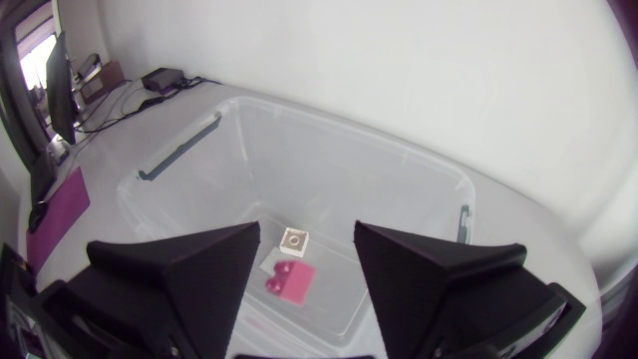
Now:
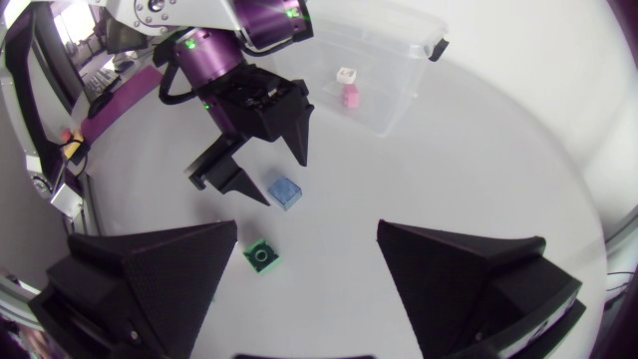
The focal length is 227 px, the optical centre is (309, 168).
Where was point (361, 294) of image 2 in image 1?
out of view
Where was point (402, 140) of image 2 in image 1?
[373, 346]
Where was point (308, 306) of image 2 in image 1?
out of view
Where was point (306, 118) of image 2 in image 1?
out of view
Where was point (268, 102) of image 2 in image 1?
out of view
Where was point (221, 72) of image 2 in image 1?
out of view
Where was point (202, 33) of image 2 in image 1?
out of view
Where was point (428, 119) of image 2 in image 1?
hidden
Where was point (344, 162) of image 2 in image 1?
out of view
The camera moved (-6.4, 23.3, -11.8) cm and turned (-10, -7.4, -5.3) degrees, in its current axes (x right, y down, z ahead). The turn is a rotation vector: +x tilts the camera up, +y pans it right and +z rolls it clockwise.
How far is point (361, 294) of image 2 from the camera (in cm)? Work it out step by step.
Same point in image 1: out of view, so can't triangulate
Depth ≈ 22.3 cm
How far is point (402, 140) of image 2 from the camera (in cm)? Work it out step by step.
Same point in image 1: (373, 346)
Lens distortion: too large to triangulate
Depth ≈ 34.9 cm
